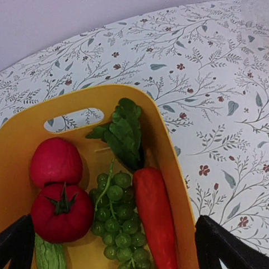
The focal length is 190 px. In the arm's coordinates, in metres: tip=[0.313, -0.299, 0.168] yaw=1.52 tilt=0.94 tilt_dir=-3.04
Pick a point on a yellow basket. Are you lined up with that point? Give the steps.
Yellow basket: pixel (4, 162)
Where the gripper would land if lowered straight down: (137, 226)
Gap right in the image ≈ -0.163 m
Gap up in the image ≈ 0.069 m
Image right, in the arm's axes = (cos(yaw), sin(yaw)) = (cos(1.52), sin(1.52)) = (0.051, 0.999)
Image up, in the arm's axes = (-sin(yaw), cos(yaw)) = (-0.999, 0.051)
Move = gap right * image right + gap up * image up = -0.163 * (0.051, 0.999) + 0.069 * (-0.999, 0.051) = (-0.077, -0.159) m
Target = tip + move = (0.313, -0.299) + (-0.077, -0.159) = (0.236, -0.458) m
Length of the move = sqrt((-0.077)^2 + (-0.159)^2) = 0.177 m
Lined up (within 0.02 m)? 0.177 >= 0.02, so no
